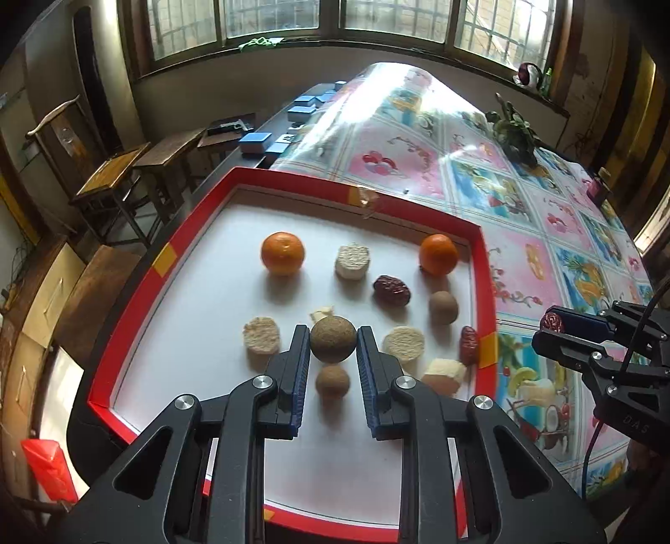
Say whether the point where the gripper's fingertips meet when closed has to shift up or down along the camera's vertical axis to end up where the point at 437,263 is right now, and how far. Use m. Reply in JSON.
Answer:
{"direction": "up", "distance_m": 0.043}

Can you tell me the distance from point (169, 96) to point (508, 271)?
1.868 meters

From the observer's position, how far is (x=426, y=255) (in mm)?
199

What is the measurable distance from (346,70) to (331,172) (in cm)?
111.5

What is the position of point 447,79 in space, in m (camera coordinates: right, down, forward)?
(0.565, -0.947, 0.898)

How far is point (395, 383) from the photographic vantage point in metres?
0.079

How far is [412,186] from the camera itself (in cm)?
30.1

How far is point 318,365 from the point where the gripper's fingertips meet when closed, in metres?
0.042

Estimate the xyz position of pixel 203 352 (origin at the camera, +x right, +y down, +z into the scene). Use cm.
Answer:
(-9.2, 5.7, 16.2)

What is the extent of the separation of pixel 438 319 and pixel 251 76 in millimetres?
1478

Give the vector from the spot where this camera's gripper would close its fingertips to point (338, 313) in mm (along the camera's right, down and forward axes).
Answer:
(5, -6, 56)

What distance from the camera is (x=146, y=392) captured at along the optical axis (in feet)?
0.454

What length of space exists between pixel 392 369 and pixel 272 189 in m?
0.223

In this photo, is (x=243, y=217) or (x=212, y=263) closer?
(x=212, y=263)

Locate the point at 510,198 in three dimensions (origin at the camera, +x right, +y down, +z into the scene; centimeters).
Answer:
(26.4, -11.0, 30.4)

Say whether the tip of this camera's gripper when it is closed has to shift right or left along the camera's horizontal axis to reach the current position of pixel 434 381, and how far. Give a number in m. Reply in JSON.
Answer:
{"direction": "right", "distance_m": 0.065}

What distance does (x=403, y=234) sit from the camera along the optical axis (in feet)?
0.786

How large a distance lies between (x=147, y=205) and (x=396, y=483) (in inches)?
77.16

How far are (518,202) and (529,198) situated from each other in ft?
0.141

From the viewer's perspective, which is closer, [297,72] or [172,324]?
[172,324]

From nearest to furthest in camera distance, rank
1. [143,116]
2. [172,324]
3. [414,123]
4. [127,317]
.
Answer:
[127,317] → [172,324] → [414,123] → [143,116]

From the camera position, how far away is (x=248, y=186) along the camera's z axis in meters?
0.257

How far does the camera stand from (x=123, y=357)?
14.1cm

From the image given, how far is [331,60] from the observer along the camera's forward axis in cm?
93.8

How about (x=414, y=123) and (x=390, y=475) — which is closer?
(x=390, y=475)

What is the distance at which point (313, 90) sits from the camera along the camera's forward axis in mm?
543

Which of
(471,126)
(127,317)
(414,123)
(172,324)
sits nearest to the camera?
(127,317)
